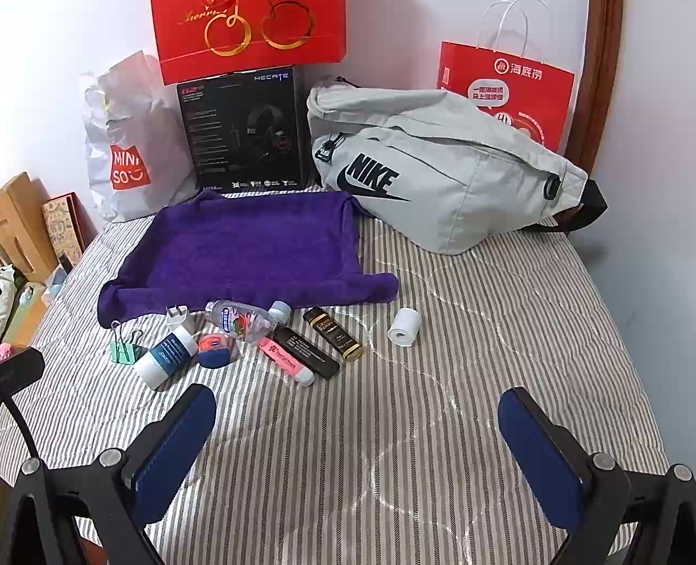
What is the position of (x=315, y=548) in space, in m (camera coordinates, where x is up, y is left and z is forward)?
(-0.214, 0.028, 0.205)

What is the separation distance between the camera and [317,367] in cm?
32.2

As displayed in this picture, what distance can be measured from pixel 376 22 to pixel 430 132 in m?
0.273

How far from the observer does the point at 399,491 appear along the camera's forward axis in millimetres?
240

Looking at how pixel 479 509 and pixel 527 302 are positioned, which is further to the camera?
pixel 527 302

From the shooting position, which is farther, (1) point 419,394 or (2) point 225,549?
(1) point 419,394

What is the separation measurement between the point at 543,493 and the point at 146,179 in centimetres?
64.4

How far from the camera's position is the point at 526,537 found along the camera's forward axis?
192 mm

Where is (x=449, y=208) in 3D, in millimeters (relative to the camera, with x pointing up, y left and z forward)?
(94, -126, 395)

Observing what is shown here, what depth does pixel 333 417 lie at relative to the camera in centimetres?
29.3

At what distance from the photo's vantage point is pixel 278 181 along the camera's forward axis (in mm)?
588

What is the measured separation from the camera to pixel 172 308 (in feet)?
1.184

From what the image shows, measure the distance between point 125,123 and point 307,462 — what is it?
21.58 inches

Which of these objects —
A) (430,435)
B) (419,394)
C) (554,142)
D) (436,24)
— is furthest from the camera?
(554,142)

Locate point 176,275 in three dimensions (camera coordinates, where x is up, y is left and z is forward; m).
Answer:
(0.011, 0.248, 0.436)

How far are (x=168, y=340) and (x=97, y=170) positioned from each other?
436 millimetres

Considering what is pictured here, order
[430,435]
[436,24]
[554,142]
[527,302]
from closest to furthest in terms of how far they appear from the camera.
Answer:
[430,435] < [527,302] < [436,24] < [554,142]

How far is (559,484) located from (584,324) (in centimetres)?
39.4

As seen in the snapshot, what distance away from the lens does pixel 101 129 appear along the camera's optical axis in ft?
1.291

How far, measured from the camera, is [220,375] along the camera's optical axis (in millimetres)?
328

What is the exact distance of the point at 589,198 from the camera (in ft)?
1.172

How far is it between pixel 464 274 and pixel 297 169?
345mm
